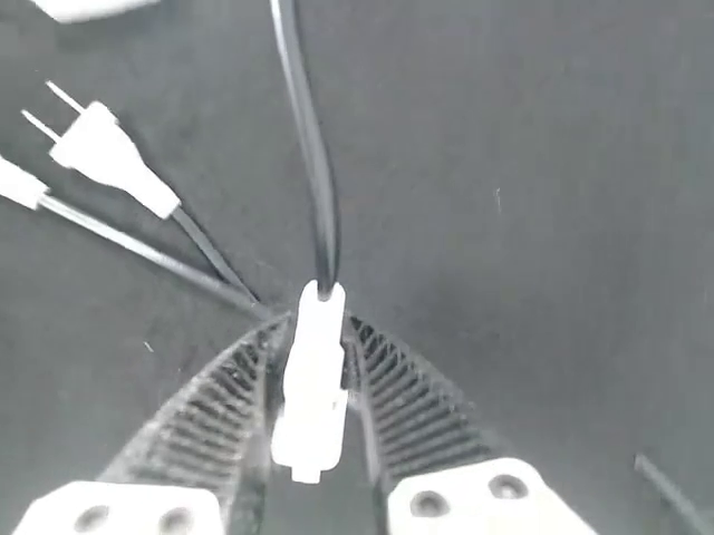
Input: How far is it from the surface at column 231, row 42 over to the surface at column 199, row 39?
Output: ~0.5 in.
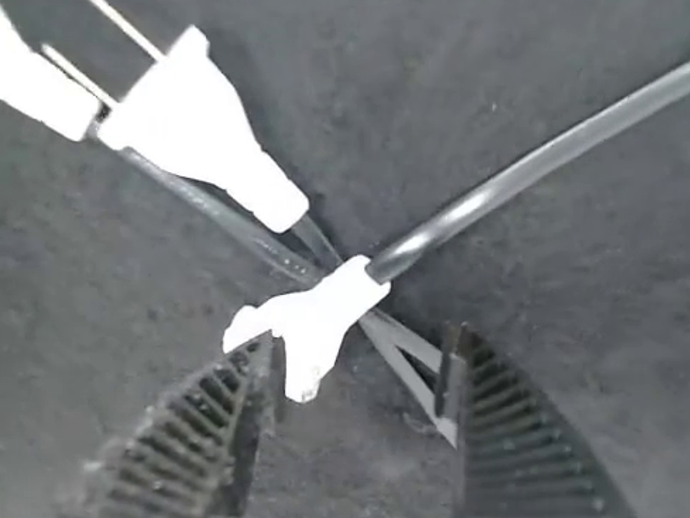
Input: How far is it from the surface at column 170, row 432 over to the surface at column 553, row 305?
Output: ~3.5 in.
